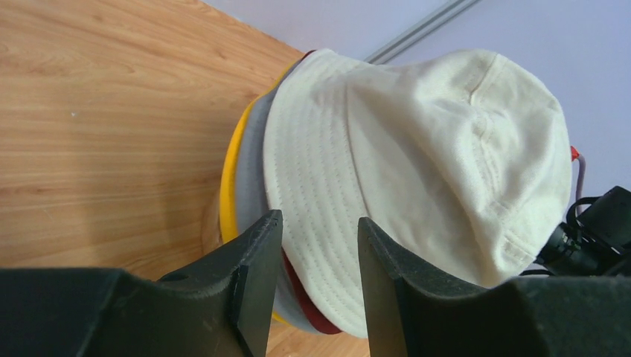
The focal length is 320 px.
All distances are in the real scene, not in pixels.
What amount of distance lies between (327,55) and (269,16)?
1.194ft

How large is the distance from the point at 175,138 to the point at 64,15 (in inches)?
5.02

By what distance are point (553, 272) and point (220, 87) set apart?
1.527 ft

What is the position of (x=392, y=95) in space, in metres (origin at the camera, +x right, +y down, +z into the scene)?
(0.038, -0.046, 0.172)

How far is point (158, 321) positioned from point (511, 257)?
180 mm

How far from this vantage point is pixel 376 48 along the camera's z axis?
0.775m

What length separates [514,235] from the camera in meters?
0.170

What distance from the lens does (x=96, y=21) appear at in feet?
0.931

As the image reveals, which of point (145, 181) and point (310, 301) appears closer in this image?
point (310, 301)

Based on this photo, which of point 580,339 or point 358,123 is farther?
point 358,123

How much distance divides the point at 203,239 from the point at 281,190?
148 mm

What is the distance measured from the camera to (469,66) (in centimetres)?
18.2

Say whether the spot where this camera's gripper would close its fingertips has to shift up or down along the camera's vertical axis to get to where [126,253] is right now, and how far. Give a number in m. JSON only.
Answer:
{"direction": "down", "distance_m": 0.031}

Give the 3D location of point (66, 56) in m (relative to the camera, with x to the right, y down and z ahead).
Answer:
(-0.199, -0.098, 0.248)

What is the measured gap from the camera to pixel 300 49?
64.6 cm

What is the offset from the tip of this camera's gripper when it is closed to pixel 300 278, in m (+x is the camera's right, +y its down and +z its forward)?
(-0.010, 0.033, 0.020)

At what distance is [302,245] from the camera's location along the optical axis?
16.6 cm

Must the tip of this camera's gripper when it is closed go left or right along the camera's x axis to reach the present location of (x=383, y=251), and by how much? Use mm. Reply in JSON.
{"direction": "right", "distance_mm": 20}

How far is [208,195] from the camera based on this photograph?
30.3cm

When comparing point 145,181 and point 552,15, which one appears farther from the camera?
point 552,15

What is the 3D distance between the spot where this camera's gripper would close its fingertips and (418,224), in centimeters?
5.0

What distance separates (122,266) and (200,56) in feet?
0.874

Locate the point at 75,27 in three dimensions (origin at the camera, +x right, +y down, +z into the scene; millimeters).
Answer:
(-205, -128, 265)

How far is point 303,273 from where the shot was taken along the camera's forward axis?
0.169 metres

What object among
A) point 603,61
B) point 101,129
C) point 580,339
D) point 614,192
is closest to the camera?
point 580,339

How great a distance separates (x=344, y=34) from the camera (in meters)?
0.660

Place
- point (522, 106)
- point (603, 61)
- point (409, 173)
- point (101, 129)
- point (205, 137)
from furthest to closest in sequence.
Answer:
point (603, 61), point (205, 137), point (101, 129), point (522, 106), point (409, 173)
